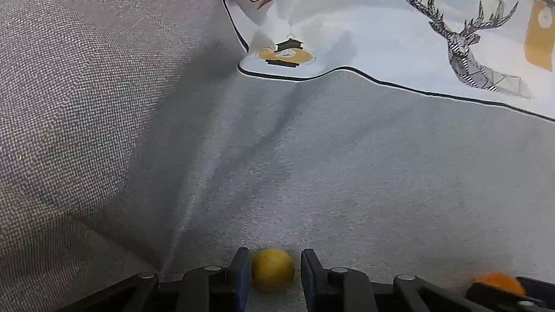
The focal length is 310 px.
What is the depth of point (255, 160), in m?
0.230
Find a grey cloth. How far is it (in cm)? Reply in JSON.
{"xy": [116, 145], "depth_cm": 10.9}
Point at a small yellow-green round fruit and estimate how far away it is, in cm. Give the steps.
Location: (271, 263)
Edge pixels: (273, 248), (273, 291)
Size in pixels = 291 - 248 = 43 px
Physical size ≈ 2.5 cm
Depth = focal length * physical size / size in pixels = 310 * 2.5 / 43 = 18.0 cm
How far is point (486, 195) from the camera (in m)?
0.212
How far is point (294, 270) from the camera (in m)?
0.174
